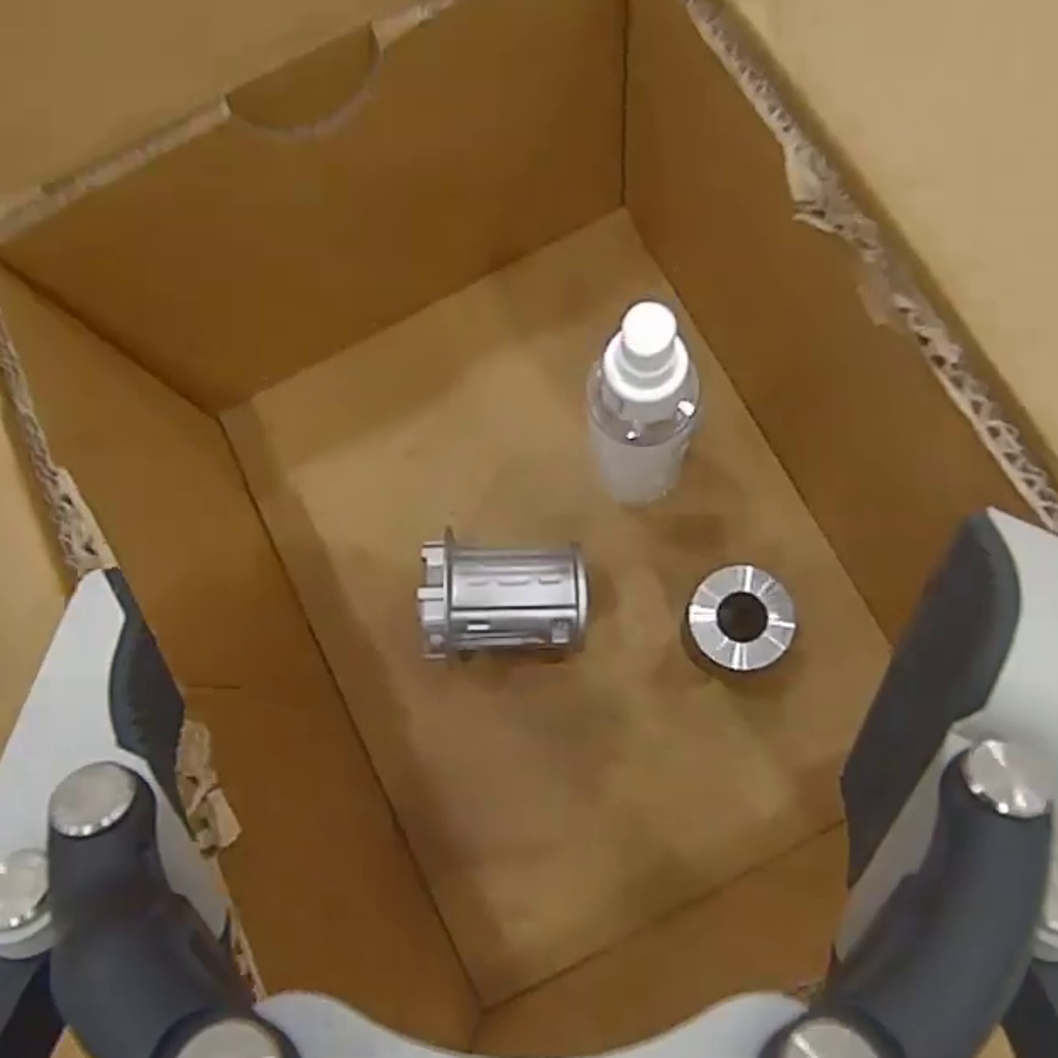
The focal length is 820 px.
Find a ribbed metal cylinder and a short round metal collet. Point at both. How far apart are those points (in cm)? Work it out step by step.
Ribbed metal cylinder: at (506, 600), depth ≈ 31.0 cm
Short round metal collet: at (740, 617), depth ≈ 31.3 cm
Offset across the image ≈ 8.9 cm
Depth offset = 31.3 - 31.0 = 0.3 cm
Straight-line distance = sqrt(offset across the image^2 + depth offset^2) = sqrt(8.9^2 + 0.3^2) = 8.9 cm
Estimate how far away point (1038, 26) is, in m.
0.217
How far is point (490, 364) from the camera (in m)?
0.372
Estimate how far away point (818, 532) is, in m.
0.344
